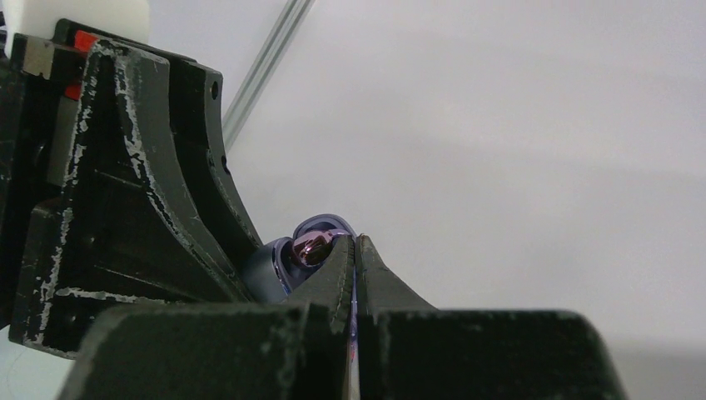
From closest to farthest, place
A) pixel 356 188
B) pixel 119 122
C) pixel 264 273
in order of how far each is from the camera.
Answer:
1. pixel 119 122
2. pixel 264 273
3. pixel 356 188

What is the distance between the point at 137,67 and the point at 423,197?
1.731ft

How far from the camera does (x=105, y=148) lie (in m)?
0.099

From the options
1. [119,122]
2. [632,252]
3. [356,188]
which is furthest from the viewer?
[356,188]

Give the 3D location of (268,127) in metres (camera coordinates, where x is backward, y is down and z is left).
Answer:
(-0.748, -0.154, 0.183)

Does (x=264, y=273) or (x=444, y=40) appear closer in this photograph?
(x=264, y=273)

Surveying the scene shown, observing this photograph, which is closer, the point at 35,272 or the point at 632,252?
the point at 35,272

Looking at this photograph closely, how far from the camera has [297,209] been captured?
0.720 m

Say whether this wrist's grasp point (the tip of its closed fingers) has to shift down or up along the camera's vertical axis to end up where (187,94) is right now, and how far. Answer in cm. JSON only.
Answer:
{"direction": "up", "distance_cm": 5.7}

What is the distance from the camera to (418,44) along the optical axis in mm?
584

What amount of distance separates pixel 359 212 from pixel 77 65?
569 mm

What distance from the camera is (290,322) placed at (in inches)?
1.33

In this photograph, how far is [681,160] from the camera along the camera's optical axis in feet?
1.410

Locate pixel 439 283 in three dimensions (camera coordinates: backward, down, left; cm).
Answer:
(-58.7, 13.5, -13.7)

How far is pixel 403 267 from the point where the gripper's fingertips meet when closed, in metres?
0.484

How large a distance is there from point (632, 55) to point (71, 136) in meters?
0.575

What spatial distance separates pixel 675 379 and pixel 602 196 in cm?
24.3

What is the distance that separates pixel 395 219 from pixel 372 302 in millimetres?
543

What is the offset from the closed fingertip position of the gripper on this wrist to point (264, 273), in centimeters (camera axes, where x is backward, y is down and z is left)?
(1.5, 1.0, 3.4)

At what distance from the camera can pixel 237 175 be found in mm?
798

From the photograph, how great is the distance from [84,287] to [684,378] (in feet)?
2.046

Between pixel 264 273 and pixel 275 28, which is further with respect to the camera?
pixel 275 28

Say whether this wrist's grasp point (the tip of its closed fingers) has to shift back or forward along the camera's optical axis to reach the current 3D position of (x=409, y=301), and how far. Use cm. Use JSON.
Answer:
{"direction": "back", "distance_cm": 6.9}

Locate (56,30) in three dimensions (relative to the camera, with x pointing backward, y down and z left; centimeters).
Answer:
(-9.7, -4.7, 8.2)

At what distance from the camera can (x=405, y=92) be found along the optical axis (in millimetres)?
599

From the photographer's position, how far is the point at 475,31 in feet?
1.763

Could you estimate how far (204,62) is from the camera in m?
0.644
